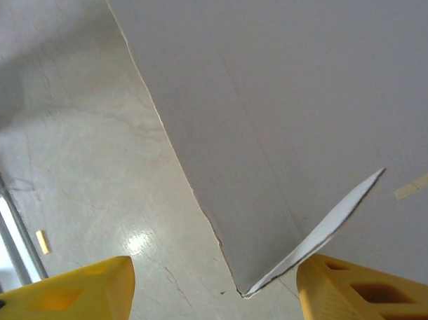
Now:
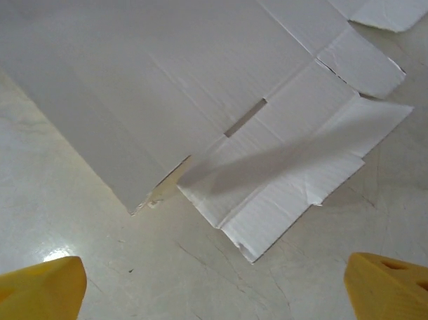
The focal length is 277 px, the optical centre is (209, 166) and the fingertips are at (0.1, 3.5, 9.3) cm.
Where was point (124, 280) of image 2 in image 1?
[215, 300]
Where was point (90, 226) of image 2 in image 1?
[187, 237]
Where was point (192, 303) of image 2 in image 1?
out of view
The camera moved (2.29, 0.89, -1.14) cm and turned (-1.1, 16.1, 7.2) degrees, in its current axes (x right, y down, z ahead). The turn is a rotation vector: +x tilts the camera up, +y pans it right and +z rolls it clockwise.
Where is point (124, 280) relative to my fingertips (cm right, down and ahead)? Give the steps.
Match in image 1: (215, 300)
Lens distortion: small
Without the rotation = (215, 300) rotated by (1.1, -16.1, -7.2) degrees = (153, 300)
Parallax in x = 153 - 124 = 29 px
Pixels from centre = 153 - 209 = -56 px
Depth = (focal length * move right - pixels from centre * move ahead) / parallax = (277 * 2.29 - (-56) * (-1.14)) / 29 = (634.33 - 63.84) / 29 = 570.49 / 29 = 19.7 cm
Right of the camera = (x - centre x) * depth / focal length = (124 - 209) * 19.7 / 277 = -6.0 cm
Down from the camera = (y - centre y) * depth / focal length = (280 - 166) * 19.7 / 277 = 8.1 cm
Offset = (right, down, depth) - fingertips = (-6.0, 8.1, 19.7) - (0.1, 3.5, 9.3) = (-6.1, 4.6, 10.4) cm
Between the fingers? no
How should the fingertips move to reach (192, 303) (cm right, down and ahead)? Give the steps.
Match in image 1: out of view, so can't triangulate
Depth: about 19.4 cm
Right of the camera = (x - centre x) * depth / focal length = (192 - 209) * 19.4 / 277 = -1.2 cm
Down from the camera = (y - centre y) * depth / focal length = (303 - 166) * 19.4 / 277 = 9.6 cm
Offset = (right, down, depth) - fingertips = (-1.2, 9.6, 19.4) - (0.1, 3.5, 9.3) = (-1.3, 6.1, 10.1) cm
Between the fingers? no
